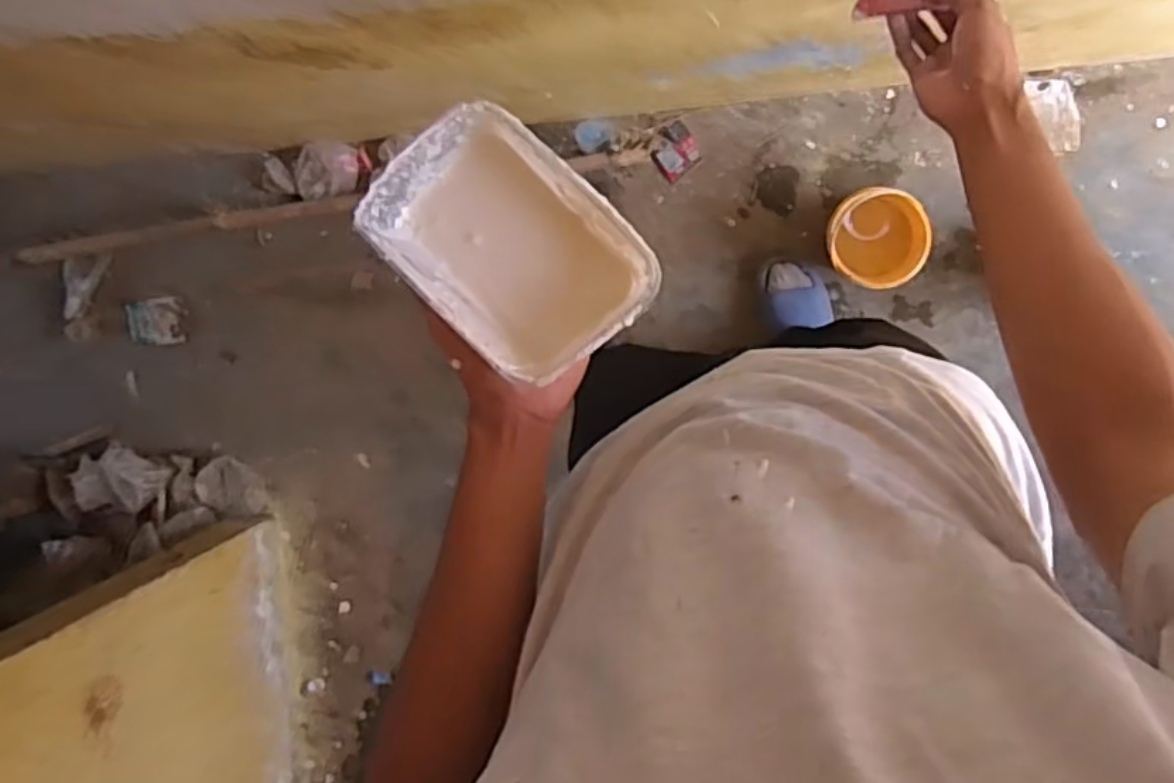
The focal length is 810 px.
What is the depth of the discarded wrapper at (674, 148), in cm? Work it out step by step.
Opposite edges: (659, 128), (691, 168)
Actual span ≈ 9.4 cm
Span in the image = √((691 − 659)² + (168 − 128)²) = 51 px
Distance from the camera = focal length × actual span ÷ span in the image = 810 × 9.4 ÷ 51 = 149.3 cm
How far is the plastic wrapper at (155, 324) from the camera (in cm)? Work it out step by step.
Opposite edges: (125, 321), (186, 321)
Actual span ≈ 12.4 cm
Span in the image = 186 − 125 = 61 px
Distance from the camera = focal length × actual span ÷ span in the image = 810 × 12.4 ÷ 61 = 164.7 cm
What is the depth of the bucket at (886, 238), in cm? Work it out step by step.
Opposite edges: (826, 238), (933, 238)
Actual span ≈ 18.1 cm
Span in the image = 933 − 826 = 107 px
Distance from the camera = focal length × actual span ÷ span in the image = 810 × 18.1 ÷ 107 = 137.0 cm
